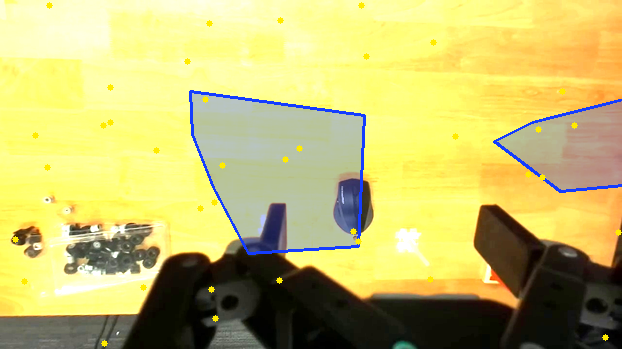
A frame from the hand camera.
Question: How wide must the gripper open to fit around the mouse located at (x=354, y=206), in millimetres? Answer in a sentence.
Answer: To grasp the mouse located at (x=354, y=206), the gripper must open about 66 mm.

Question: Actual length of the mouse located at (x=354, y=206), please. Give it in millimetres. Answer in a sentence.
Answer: Tip to tip, the mouse located at (x=354, y=206) measures about 104 mm.

